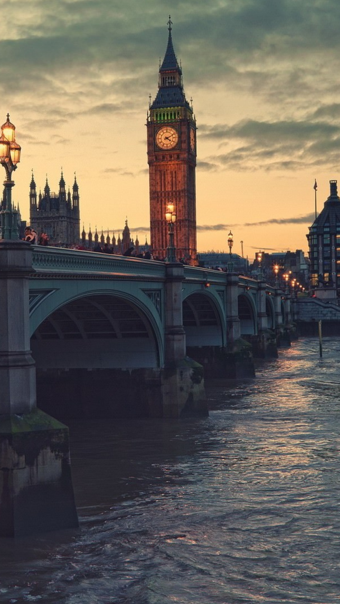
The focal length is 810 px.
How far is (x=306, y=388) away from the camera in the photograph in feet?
163

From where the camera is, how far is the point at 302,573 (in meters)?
16.9

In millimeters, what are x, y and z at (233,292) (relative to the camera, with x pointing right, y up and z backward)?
(4368, 639, -55469)

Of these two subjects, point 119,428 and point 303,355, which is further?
point 303,355

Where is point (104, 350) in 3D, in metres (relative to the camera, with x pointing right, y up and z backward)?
(-2.90, -2.16, -35.59)

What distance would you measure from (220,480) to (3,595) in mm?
10072

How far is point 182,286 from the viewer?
40.0 meters

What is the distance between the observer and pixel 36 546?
717 inches

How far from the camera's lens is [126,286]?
31.3 m

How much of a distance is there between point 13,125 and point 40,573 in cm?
1051

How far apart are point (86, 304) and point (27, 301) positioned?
509 inches

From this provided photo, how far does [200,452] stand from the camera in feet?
95.1

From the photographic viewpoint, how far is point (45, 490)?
1894 cm

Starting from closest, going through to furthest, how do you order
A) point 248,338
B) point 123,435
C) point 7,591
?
1. point 7,591
2. point 123,435
3. point 248,338

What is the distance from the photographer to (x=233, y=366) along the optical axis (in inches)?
2127

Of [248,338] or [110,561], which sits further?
[248,338]

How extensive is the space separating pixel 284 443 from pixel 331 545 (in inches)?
478

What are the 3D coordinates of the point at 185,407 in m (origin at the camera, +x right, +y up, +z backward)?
(0.70, -4.66, -35.62)

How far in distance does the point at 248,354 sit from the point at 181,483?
3110cm

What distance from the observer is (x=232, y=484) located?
2409cm

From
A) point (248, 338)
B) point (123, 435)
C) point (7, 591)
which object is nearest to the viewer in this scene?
point (7, 591)

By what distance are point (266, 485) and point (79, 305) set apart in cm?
1263

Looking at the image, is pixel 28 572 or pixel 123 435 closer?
pixel 28 572
